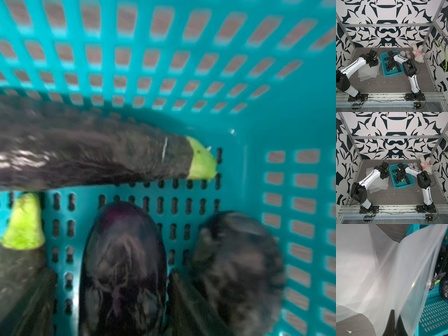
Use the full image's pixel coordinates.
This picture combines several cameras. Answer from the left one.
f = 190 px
greater camera distance (the surface at x=160, y=108, the eggplant @ x=122, y=270) - The surface at x=160, y=108
depth at the surface at x=89, y=85 - 8 cm
the surface at x=276, y=125 range from camera - 12 cm
